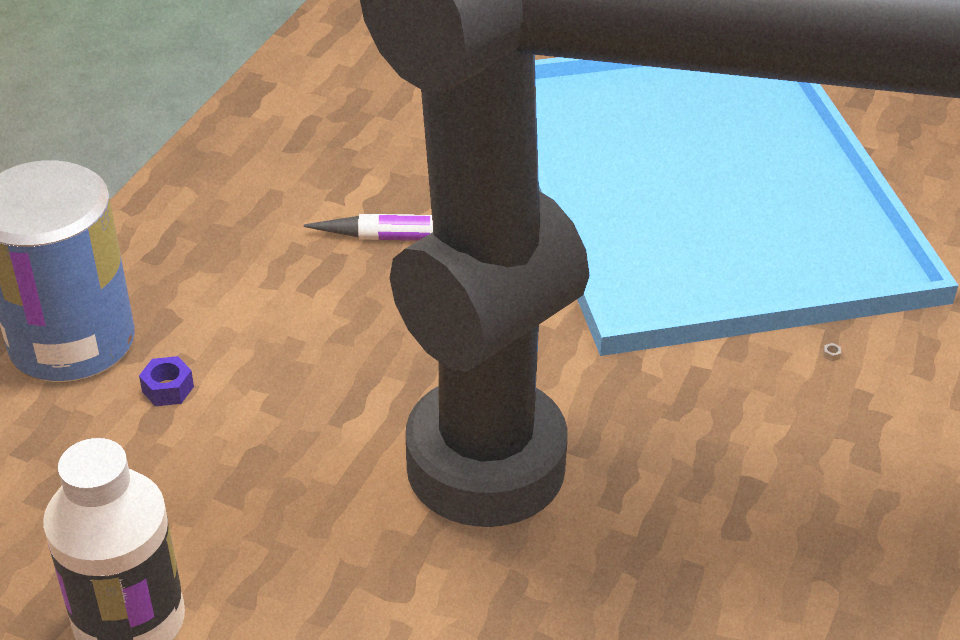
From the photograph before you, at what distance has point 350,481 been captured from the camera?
2.715 ft

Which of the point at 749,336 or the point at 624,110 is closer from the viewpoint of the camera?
the point at 749,336

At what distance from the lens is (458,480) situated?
784 millimetres

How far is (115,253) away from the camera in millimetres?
855

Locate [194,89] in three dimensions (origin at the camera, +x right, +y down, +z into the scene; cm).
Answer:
(-41.6, -33.6, 222.2)

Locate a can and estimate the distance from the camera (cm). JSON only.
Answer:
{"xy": [61, 273], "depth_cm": 82.4}

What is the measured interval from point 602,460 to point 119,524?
0.910ft

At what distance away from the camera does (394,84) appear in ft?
3.65

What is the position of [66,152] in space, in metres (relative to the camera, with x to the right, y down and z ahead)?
(-0.571, -0.231, 2.104)

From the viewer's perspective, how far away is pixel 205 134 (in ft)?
3.49

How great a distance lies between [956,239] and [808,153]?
0.12 m

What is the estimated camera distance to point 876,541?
801mm

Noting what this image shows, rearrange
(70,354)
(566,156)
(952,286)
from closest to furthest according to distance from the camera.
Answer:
(70,354), (952,286), (566,156)

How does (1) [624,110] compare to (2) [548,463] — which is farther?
(1) [624,110]

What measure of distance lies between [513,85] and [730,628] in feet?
0.97

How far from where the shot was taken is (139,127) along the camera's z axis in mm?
2150

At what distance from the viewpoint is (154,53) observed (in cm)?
229.1

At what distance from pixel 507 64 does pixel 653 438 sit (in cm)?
28.6
